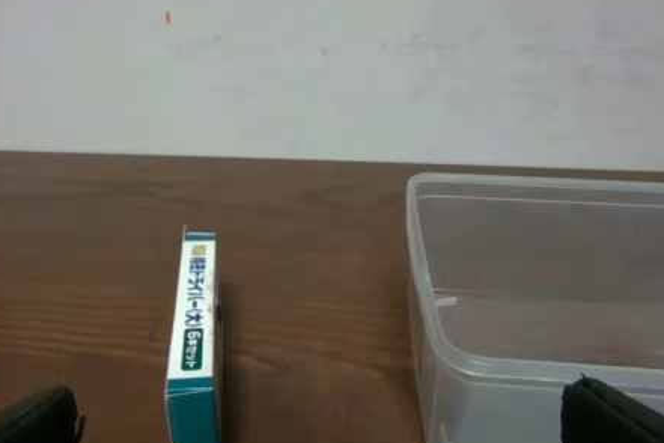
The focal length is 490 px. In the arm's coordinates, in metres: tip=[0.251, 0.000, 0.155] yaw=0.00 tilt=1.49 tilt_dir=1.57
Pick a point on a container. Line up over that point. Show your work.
Container: pixel (621, 282)
Going straight down, the gripper lands: below the image
Offset right in the image ≈ 0.229 m
Offset up in the image ≈ 0.232 m
Image right, in the arm's axes = (cos(yaw), sin(yaw)) = (cos(0.00), sin(0.00)) = (1.000, 0.000)
Image up, in the arm's axes = (-sin(yaw), cos(yaw)) = (0.000, 1.000)
Move = offset right × image right + offset up × image up = 0.229 × (1.000, 0.000) + 0.232 × (0.000, 1.000) = (0.229, 0.232) m
Goal = tip + move = (0.251, 0.000) + (0.229, 0.232) = (0.480, 0.232) m
Length of the move = √(0.229² + 0.232²) = 0.326 m
Lined up already (within 0.02 m)? 0.326 ≥ 0.02, so no
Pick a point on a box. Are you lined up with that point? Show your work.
Box: pixel (191, 391)
Going straight down, the gripper lands: below the image
Offset right in the image ≈ -0.054 m
Offset up in the image ≈ 0.084 m
Image right, in the arm's axes = (cos(yaw), sin(yaw)) = (cos(0.00), sin(0.00)) = (1.000, 0.000)
Image up, in the arm's axes = (-sin(yaw), cos(yaw)) = (0.000, 1.000)
Move = offset right × image right + offset up × image up = -0.054 × (1.000, 0.000) + 0.084 × (0.000, 1.000) = (-0.054, 0.084) m
Goal = tip + move = (0.251, 0.000) + (-0.054, 0.084) = (0.197, 0.084) m
Length of the move = √((-0.054)² + 0.084²) = 0.100 m
Lined up (within 0.02 m)? 0.100 ≥ 0.02, so no
